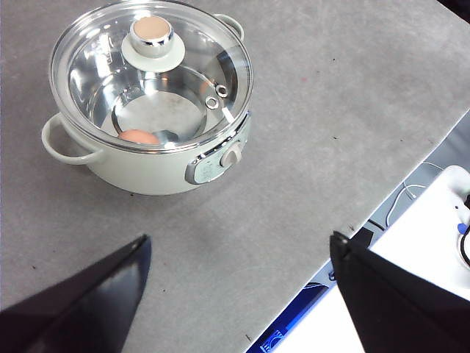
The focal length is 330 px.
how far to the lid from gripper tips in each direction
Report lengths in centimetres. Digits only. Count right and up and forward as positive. [-8, 7, 27]
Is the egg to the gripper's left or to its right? left
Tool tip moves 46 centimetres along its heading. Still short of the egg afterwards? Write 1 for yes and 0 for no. 0
